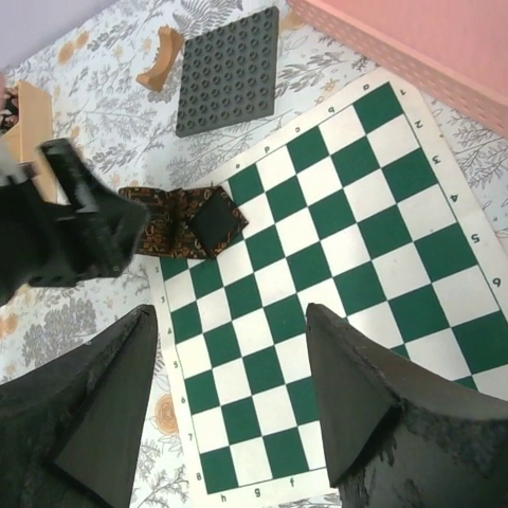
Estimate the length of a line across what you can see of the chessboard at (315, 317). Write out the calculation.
True size ≈ 33.2 cm
Opposite edges: (173, 393), (489, 225)
Size in the image = √((489 − 173)² + (393 − 225)²) = 358 px
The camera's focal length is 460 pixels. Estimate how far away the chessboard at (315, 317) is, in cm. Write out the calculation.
Depth = focal length × true size / size in the image = 460 × 33.2 / 358 = 42.7 cm
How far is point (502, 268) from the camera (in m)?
0.336
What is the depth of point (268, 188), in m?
0.465
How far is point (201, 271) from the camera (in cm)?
49.1
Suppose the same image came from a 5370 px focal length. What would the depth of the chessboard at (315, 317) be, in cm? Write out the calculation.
Depth = focal length × true size / size in the image = 5370 × 33.2 / 358 = 498.0 cm
